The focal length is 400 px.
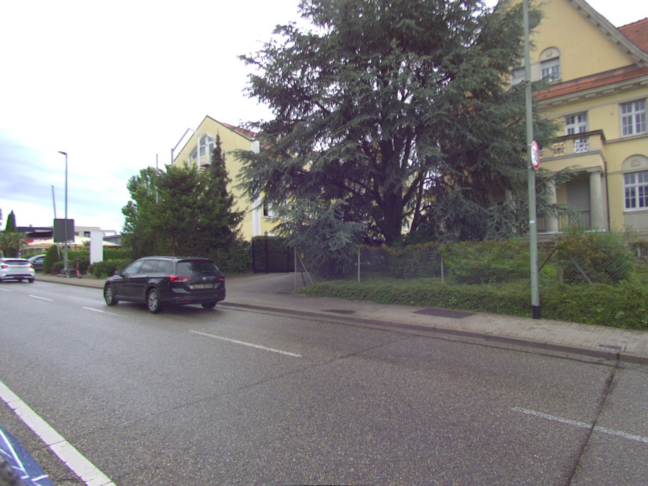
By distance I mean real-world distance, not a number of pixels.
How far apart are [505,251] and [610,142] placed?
1310 centimetres

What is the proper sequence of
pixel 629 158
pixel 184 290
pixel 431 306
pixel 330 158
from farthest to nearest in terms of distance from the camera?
1. pixel 629 158
2. pixel 330 158
3. pixel 431 306
4. pixel 184 290

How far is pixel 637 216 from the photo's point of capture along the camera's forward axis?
18.4 m

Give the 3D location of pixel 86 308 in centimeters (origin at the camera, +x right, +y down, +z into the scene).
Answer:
(-690, 185, 1182)

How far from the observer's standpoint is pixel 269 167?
44.9ft

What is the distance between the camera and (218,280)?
31.9 ft

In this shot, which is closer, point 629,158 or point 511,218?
point 511,218

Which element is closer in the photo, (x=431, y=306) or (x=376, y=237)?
(x=431, y=306)

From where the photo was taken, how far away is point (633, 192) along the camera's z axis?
1881cm

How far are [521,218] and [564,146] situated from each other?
10267 millimetres

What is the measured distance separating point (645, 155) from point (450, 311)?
601 inches

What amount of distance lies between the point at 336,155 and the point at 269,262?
13263 mm

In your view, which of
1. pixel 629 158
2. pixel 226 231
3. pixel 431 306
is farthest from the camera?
pixel 226 231

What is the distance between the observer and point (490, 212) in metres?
13.0

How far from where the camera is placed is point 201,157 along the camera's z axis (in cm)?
4077

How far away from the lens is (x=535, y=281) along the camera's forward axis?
32.3 ft

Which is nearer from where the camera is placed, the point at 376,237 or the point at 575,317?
the point at 575,317

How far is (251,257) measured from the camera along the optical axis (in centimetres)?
2336

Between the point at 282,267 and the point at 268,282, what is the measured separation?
6.34 metres

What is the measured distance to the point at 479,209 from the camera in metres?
13.3

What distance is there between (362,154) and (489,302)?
17.4 feet

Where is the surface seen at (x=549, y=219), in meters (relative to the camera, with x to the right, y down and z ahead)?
(10.52, -1.05, 18.76)

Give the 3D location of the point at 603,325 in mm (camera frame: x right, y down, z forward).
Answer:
(5345, 1543, 7701)
